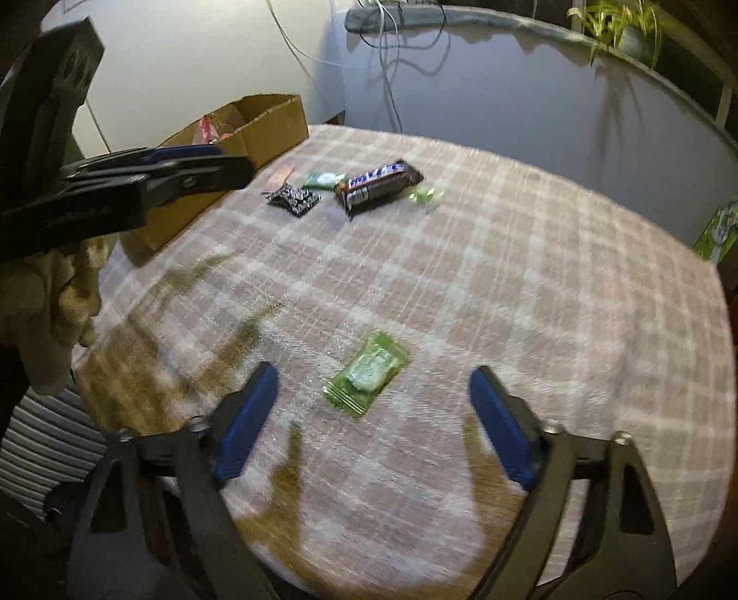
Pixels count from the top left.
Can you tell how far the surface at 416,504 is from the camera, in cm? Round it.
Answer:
11 cm
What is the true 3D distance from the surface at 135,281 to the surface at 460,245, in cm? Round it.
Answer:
31 cm
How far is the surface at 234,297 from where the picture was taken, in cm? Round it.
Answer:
19 cm
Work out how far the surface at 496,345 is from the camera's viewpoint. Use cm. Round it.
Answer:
16 cm
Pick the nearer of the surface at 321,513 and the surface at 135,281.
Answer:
the surface at 321,513
